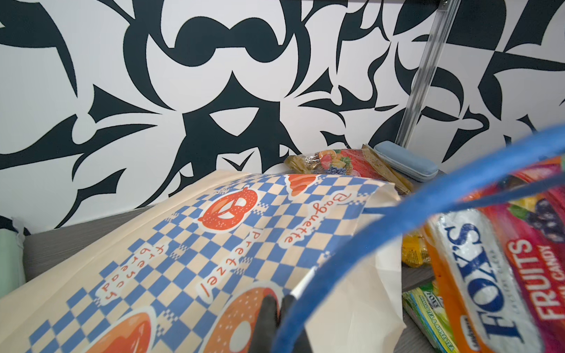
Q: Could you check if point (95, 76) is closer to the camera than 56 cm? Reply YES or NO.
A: YES
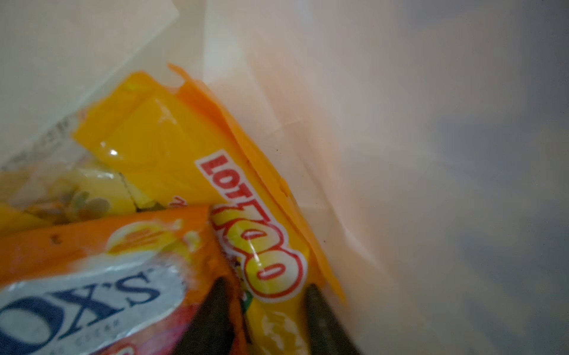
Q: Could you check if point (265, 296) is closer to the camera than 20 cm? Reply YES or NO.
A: YES
